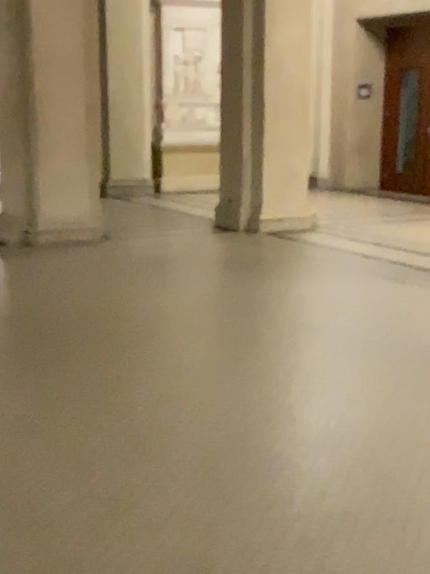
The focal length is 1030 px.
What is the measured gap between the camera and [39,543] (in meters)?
3.46

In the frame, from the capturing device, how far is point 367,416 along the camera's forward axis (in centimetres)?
482

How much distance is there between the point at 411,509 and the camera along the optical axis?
148 inches

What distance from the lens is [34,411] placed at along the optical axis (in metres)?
4.88

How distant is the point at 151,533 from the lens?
354 cm

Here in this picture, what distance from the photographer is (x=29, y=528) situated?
3.58m

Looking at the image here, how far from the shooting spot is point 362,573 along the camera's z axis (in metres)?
3.24

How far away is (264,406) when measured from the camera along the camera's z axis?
495cm
